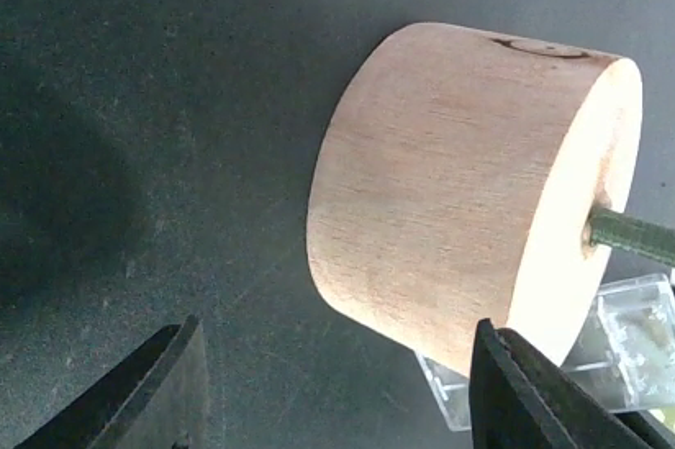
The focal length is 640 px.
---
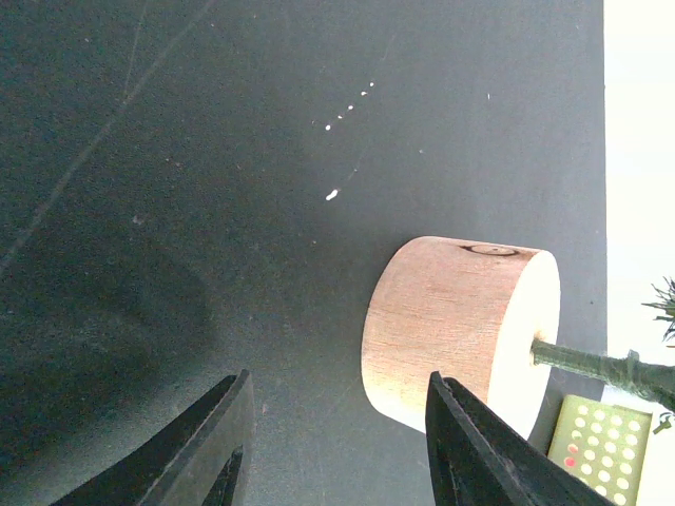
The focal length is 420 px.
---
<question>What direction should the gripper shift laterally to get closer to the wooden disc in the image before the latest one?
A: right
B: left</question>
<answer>A</answer>
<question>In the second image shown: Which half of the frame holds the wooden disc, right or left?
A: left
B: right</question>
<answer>B</answer>
